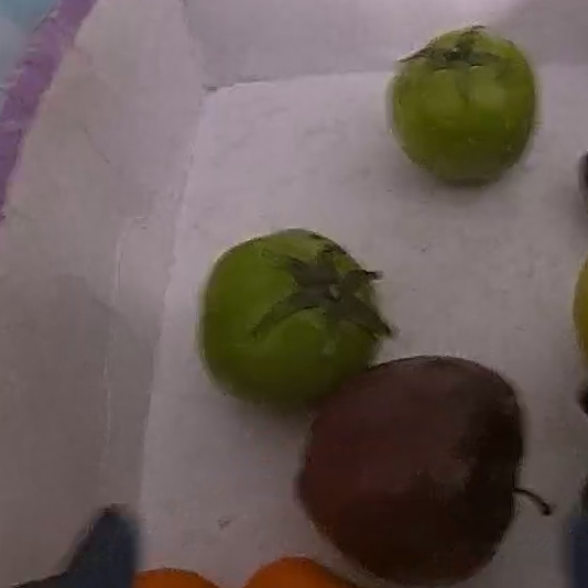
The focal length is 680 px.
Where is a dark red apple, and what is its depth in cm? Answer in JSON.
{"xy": [414, 469], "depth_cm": 15.9}
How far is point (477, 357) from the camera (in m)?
0.24
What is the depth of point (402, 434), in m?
0.16
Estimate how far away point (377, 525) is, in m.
0.16
